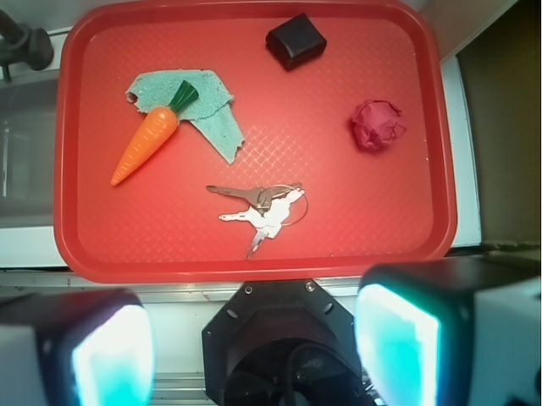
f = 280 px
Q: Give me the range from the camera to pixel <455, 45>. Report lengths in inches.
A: 10.7 in.
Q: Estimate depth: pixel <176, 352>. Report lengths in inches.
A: It's about 10.9 in away.
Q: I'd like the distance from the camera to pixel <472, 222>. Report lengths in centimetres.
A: About 29.9 cm.
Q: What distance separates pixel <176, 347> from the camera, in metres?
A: Depth: 0.278 m.
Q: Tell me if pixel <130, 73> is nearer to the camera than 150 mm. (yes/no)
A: no
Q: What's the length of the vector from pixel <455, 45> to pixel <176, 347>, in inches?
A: Straight line: 16.8 in.
